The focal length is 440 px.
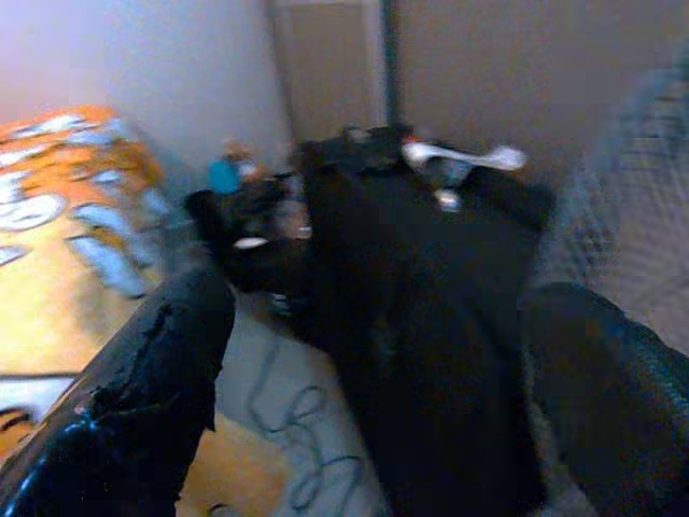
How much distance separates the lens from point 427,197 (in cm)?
58.4

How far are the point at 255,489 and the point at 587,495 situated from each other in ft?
1.907

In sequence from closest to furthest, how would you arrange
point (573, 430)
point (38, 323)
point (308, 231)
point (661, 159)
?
point (573, 430), point (661, 159), point (38, 323), point (308, 231)

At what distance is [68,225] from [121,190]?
0.886ft

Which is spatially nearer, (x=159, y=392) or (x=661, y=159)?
(x=159, y=392)

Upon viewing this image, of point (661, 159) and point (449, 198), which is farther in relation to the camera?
point (449, 198)

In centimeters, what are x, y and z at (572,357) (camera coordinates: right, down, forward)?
(4.2, 1.9, 8.1)

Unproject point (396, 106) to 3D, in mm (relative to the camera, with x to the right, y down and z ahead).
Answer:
(120, -341, 1011)

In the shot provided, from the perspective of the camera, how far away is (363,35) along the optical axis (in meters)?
0.962

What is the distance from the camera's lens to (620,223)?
218mm

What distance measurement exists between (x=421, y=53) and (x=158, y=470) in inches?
36.20

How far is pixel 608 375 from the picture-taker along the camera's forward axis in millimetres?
70

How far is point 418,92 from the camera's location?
0.916 meters

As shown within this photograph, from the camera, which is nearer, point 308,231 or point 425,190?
point 425,190

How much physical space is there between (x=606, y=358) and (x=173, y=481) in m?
0.073

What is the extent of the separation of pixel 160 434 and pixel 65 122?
1392 mm

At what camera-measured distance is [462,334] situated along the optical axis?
396mm

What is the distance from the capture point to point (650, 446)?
2.44 inches

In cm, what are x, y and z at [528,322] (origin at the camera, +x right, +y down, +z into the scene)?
(4.2, 1.6, 10.0)

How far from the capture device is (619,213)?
219 mm

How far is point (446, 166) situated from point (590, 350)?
53.8 centimetres

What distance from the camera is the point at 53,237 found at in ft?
2.098

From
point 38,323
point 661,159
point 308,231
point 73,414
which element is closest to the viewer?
point 73,414
